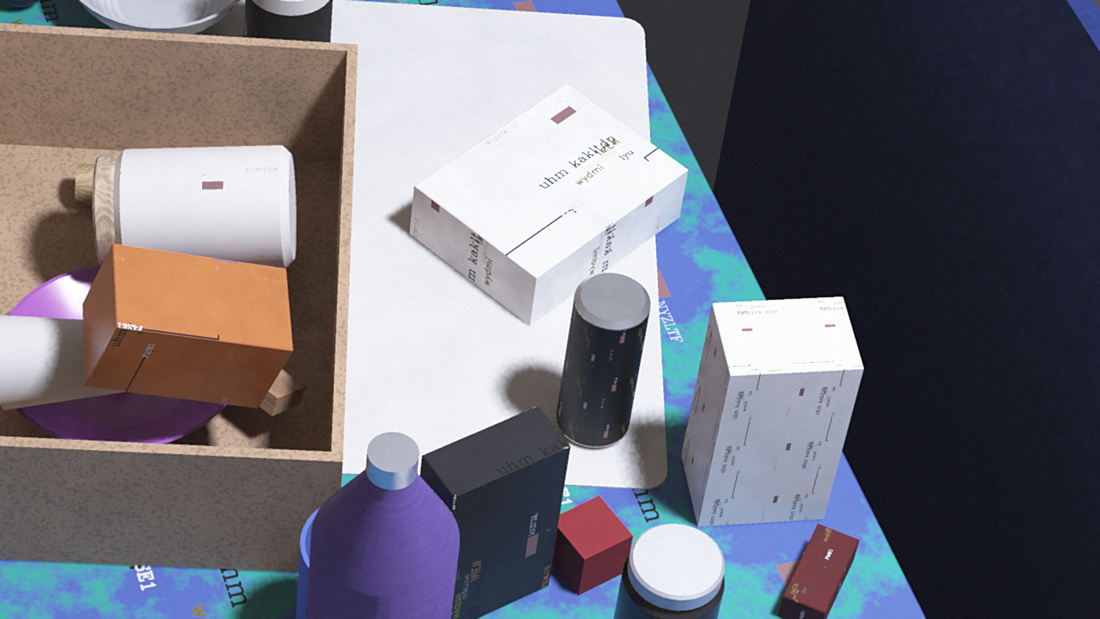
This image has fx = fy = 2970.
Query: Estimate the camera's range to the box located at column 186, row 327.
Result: around 1.94 m
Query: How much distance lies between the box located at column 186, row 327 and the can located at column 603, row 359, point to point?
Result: around 0.29 m
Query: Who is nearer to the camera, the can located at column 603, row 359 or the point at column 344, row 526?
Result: the point at column 344, row 526
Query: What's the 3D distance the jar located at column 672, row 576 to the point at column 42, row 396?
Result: around 0.46 m
